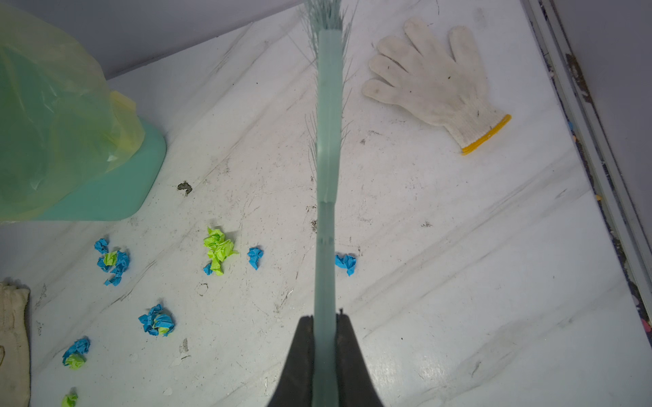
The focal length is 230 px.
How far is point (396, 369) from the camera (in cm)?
29.6
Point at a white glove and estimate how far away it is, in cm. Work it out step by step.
Pixel: (434, 84)
Opposite edges: (379, 40), (509, 116)
Size in the image = √((509 - 379)² + (116 - 40)²) = 151 px
True size ≈ 21.5 cm
Distance = focal length · true size / size in the image = 230 · 21.5 / 151 = 32.7 cm
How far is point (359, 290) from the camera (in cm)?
32.1
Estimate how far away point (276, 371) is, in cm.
33.0
